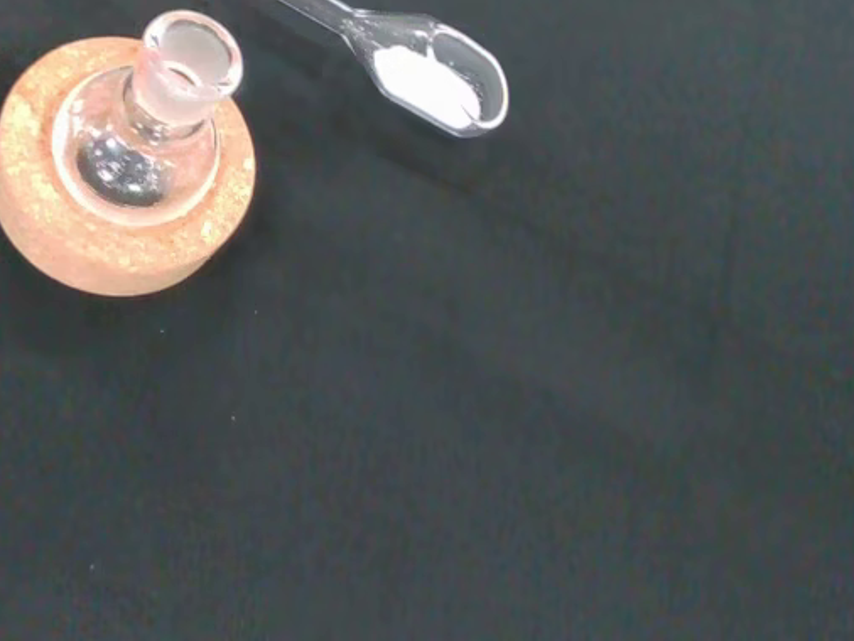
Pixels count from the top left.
How wide is the small round-bottom flask near column 134, row 127, for grasping purposes?
0.045 metres

Determine the distance from the small round-bottom flask near column 134, row 127 to the scoop near column 422, row 63.
0.146 metres

